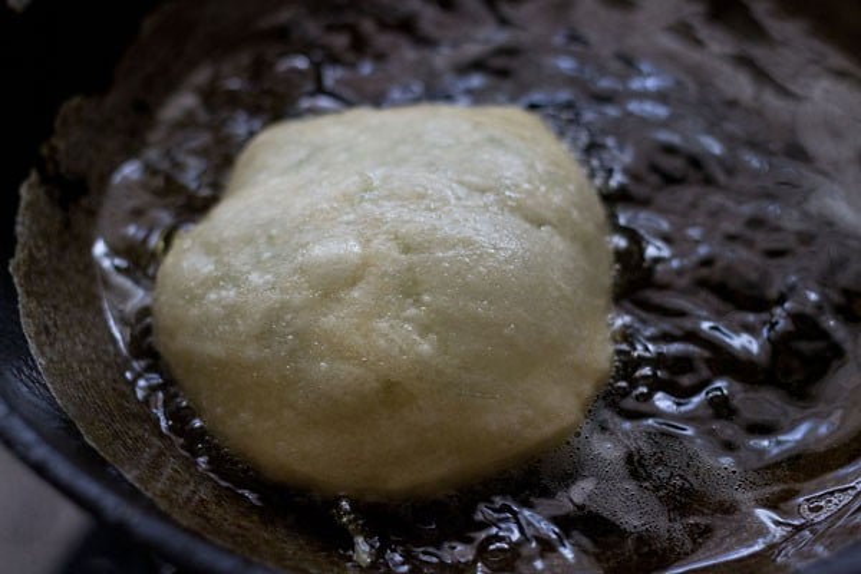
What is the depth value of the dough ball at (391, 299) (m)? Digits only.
0.34
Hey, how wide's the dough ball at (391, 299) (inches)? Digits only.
4
